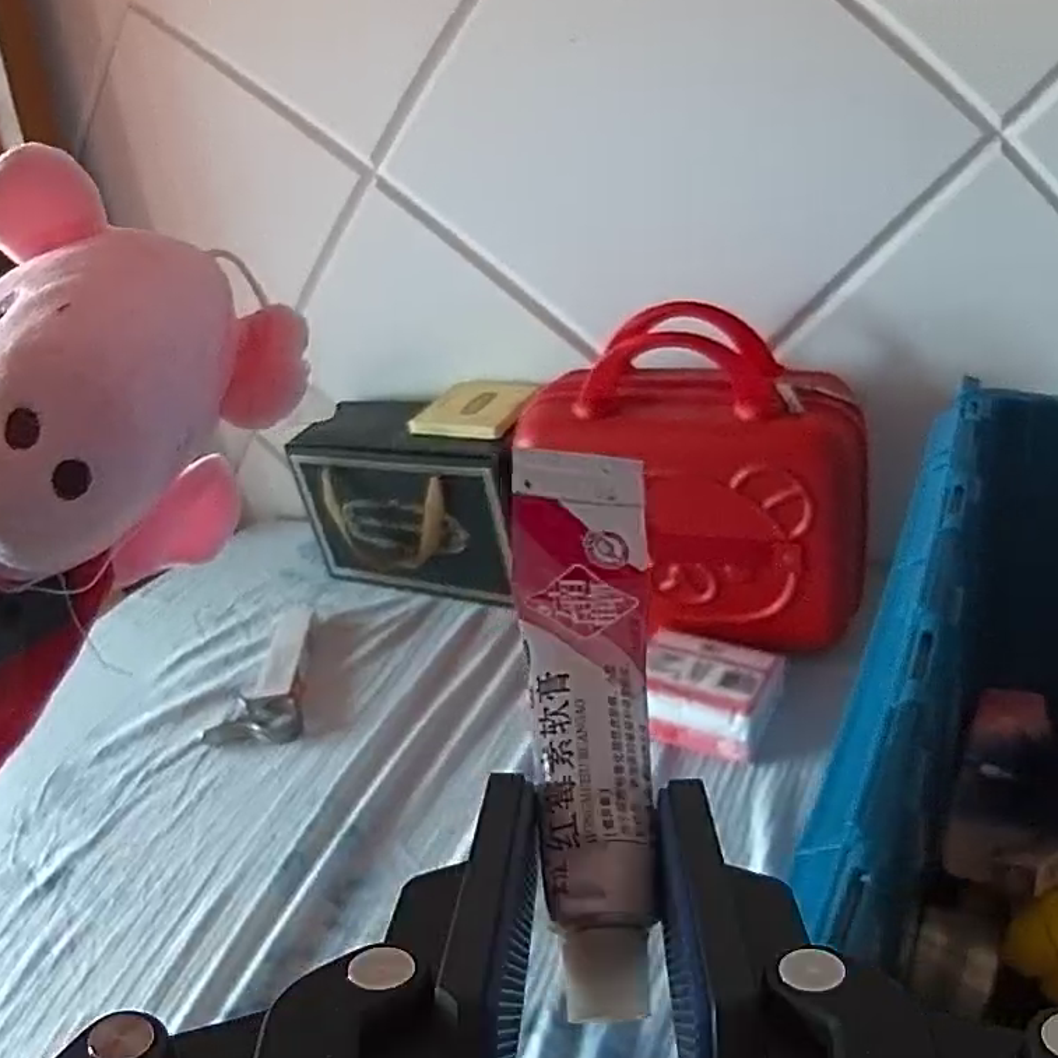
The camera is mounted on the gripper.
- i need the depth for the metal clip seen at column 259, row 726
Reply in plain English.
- About 30.4 in.
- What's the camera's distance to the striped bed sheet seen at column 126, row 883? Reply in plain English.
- I'd estimate 25.3 in.
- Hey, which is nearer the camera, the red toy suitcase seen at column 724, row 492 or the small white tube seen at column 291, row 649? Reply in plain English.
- That's the red toy suitcase.
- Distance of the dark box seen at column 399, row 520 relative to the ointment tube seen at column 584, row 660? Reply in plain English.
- That's roughly 30.0 in.
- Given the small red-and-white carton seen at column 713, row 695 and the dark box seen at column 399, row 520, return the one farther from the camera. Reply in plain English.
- The dark box sits farther back.
